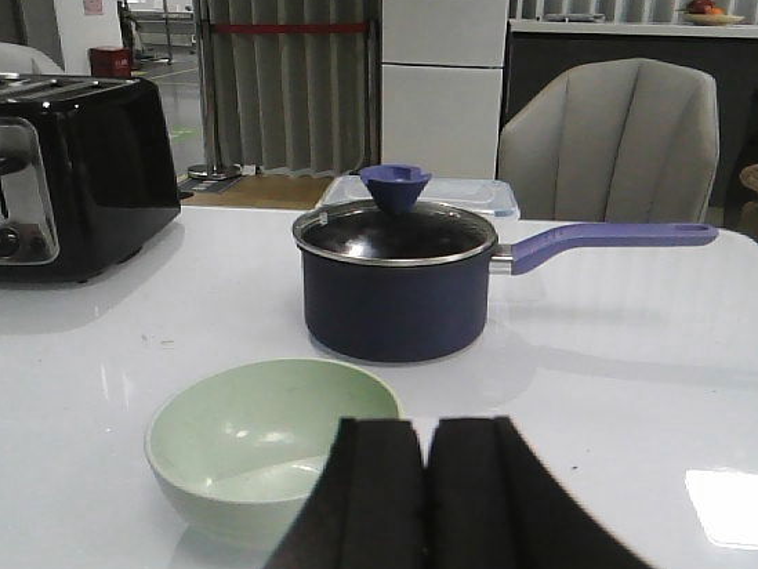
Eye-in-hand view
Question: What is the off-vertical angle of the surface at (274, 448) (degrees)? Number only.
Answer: 87

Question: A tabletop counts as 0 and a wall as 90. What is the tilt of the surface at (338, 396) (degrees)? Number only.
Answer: 78

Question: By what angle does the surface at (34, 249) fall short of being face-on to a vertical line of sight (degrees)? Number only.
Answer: 74

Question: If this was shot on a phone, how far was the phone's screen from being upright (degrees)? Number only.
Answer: 23

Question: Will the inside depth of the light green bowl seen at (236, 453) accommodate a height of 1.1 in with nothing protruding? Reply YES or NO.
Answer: YES

